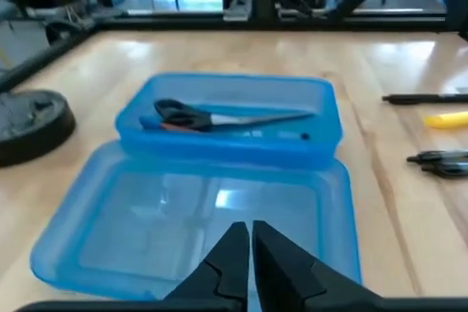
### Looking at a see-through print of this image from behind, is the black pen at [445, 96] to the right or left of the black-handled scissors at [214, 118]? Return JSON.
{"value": "left"}

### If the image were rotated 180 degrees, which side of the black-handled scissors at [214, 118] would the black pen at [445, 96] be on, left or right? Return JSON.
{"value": "left"}

